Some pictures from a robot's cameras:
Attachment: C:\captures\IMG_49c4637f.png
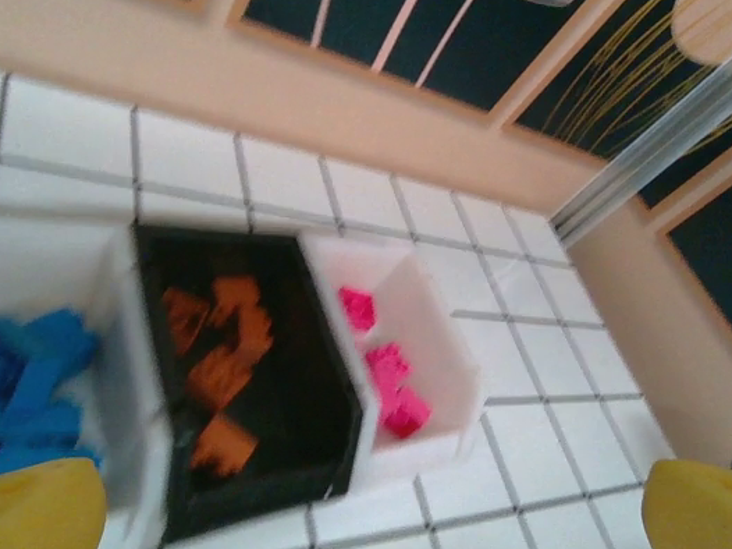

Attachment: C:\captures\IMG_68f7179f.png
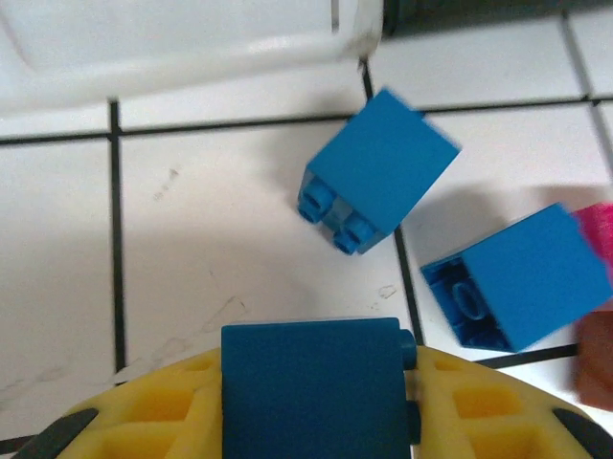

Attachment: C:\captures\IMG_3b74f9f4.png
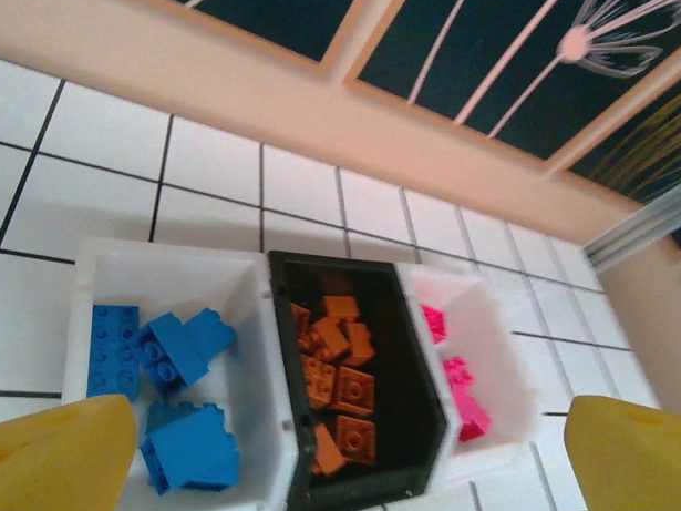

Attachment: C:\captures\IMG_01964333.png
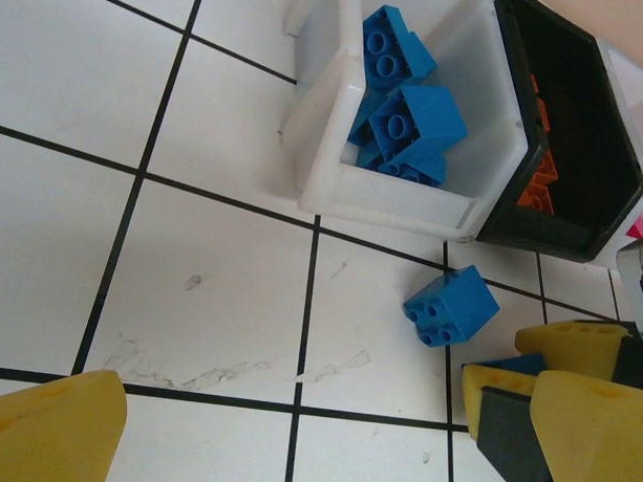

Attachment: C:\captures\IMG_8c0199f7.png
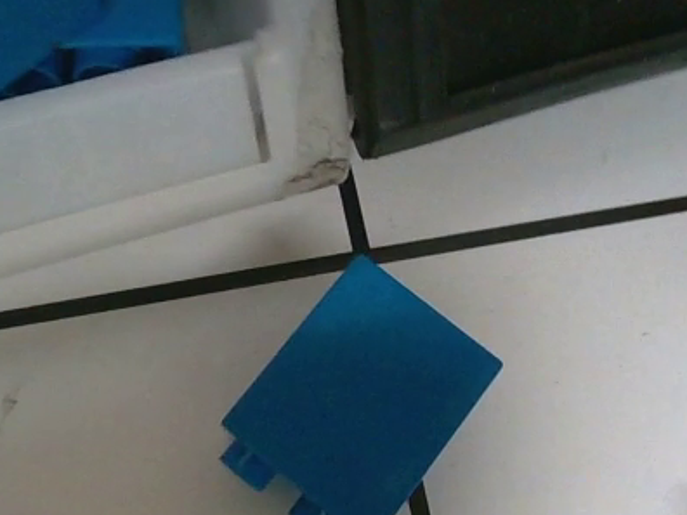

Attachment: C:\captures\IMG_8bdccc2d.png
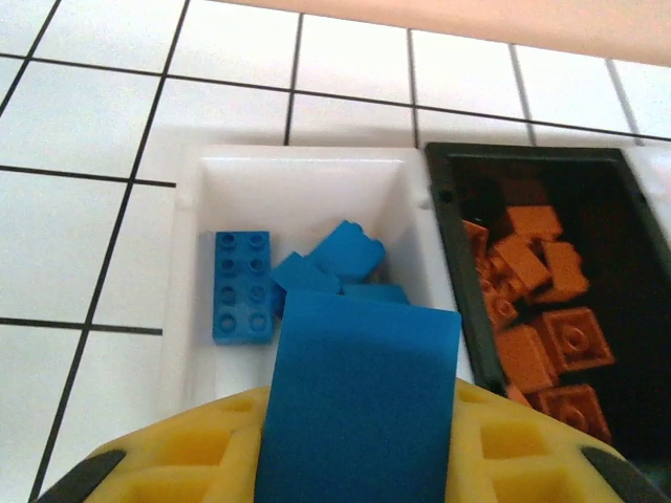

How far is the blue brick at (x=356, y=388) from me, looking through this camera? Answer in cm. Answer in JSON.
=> {"value_cm": 6.6}
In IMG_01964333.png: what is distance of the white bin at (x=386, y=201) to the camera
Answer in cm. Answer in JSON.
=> {"value_cm": 22.7}
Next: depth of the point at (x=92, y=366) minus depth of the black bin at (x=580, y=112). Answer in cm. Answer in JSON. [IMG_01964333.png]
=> {"value_cm": -15.3}
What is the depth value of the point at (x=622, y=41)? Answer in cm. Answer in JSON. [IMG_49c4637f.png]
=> {"value_cm": 61.6}
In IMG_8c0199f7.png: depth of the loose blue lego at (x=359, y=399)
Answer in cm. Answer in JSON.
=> {"value_cm": 11.4}
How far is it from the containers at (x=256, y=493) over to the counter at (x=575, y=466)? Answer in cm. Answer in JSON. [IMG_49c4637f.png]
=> {"value_cm": 36.1}
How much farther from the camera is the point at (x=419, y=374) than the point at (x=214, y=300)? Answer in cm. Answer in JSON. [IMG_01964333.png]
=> {"value_cm": 4.2}
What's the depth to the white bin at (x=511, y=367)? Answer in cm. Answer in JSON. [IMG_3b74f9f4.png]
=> {"value_cm": 40.3}
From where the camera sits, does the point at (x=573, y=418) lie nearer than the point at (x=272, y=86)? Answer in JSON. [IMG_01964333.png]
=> {"value": true}
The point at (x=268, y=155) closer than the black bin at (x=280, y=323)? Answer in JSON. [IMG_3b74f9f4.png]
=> {"value": false}
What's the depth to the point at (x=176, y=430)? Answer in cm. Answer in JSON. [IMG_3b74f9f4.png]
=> {"value_cm": 24.3}
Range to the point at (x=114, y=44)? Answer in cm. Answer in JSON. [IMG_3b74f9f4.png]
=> {"value_cm": 40.5}
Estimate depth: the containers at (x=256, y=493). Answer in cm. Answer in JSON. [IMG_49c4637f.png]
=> {"value_cm": 31.0}
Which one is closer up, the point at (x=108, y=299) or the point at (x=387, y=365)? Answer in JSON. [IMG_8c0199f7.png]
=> {"value": "point at (x=387, y=365)"}
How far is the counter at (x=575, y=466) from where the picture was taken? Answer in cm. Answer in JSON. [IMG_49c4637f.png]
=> {"value_cm": 54.1}
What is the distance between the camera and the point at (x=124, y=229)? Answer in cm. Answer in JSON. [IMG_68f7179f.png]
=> {"value_cm": 13.1}
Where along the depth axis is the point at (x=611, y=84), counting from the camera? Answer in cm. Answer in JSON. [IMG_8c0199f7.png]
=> {"value_cm": 13.7}
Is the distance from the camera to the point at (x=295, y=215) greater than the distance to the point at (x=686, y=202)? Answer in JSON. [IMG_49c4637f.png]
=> {"value": false}
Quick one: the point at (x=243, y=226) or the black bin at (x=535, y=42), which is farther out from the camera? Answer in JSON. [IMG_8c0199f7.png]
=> {"value": "point at (x=243, y=226)"}
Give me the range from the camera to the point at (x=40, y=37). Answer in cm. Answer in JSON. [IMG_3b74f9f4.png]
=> {"value_cm": 39.2}
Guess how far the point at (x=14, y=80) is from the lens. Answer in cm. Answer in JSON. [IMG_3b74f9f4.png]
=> {"value_cm": 39.2}
